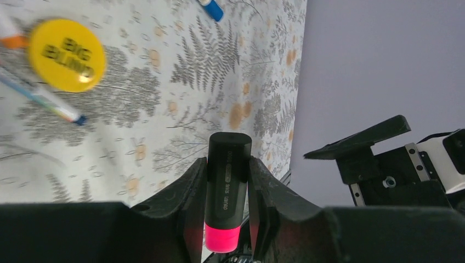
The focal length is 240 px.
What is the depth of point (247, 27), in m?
0.39
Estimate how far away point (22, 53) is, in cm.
14.7
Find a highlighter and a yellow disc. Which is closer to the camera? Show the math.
Highlighter: at (230, 144), depth ≈ 12.8 cm
Yellow disc: at (67, 53), depth ≈ 16.5 cm
Comparison: 12.8 < 16.5
Closer: highlighter
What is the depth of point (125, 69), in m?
0.21
